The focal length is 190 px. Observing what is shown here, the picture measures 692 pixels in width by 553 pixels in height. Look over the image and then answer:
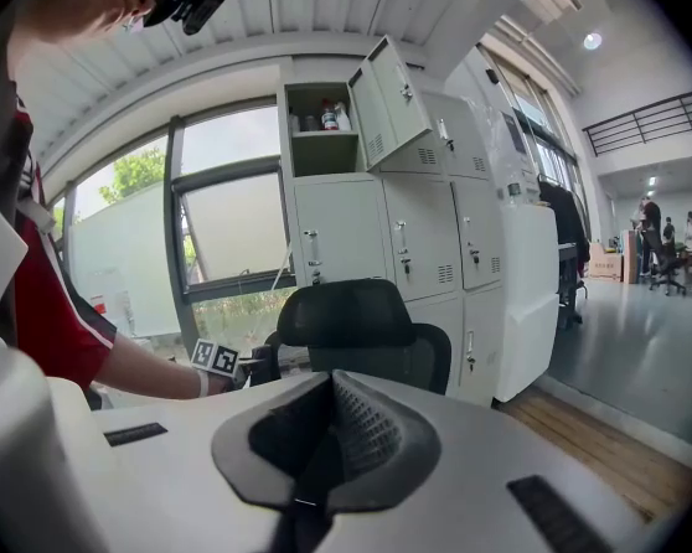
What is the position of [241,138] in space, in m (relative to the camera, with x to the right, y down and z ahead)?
(-0.808, -1.109, 1.163)

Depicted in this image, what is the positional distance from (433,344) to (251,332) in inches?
49.79

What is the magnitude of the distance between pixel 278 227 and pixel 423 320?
3.724ft

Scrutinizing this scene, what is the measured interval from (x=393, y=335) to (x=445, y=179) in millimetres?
624

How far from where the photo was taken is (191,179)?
1.031 metres

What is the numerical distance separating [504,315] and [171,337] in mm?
2174

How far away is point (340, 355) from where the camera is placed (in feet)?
1.633

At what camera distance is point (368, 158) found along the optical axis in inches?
22.70

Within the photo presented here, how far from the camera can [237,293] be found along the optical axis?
1160 millimetres

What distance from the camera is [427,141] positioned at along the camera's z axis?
627 millimetres

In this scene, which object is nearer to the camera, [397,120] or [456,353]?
[397,120]

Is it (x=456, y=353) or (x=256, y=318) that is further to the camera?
(x=256, y=318)

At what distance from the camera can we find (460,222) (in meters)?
0.668

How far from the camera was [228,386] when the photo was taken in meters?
0.320

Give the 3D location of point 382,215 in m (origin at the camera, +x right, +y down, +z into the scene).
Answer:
(0.122, -0.202, 0.602)

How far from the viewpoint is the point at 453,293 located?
2.224 feet

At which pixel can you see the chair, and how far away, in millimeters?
(357, 325), 469 millimeters

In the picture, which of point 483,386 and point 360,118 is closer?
point 360,118
